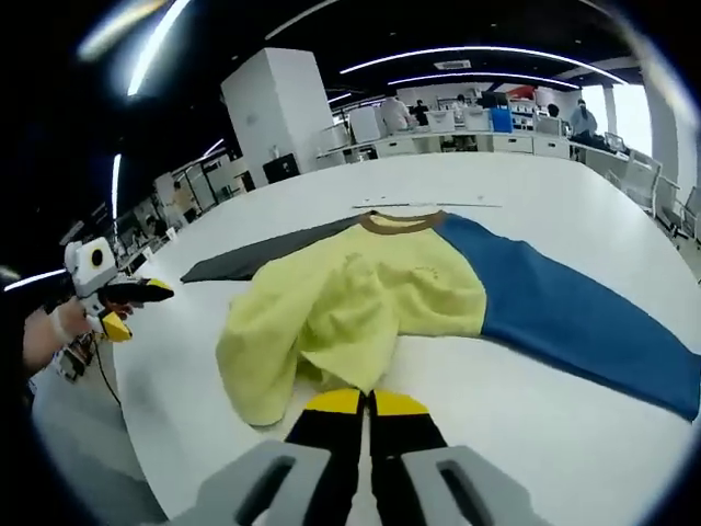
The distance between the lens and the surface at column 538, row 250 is 0.221 m.
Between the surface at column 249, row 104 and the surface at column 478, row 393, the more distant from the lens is the surface at column 249, row 104.
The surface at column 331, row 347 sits 0.155 m from the camera.
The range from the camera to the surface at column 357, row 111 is 1.954 m.
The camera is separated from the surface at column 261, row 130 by 2.318 m.
